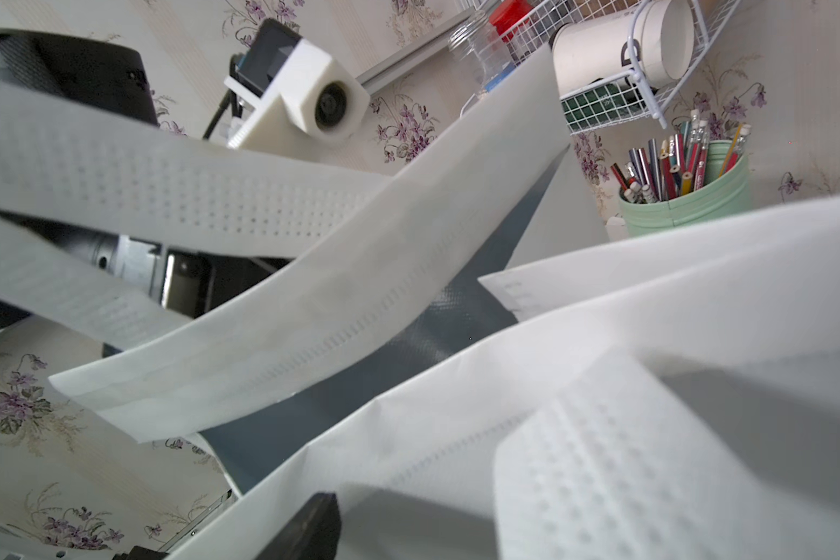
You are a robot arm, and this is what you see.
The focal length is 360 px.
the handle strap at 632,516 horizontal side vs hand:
Right
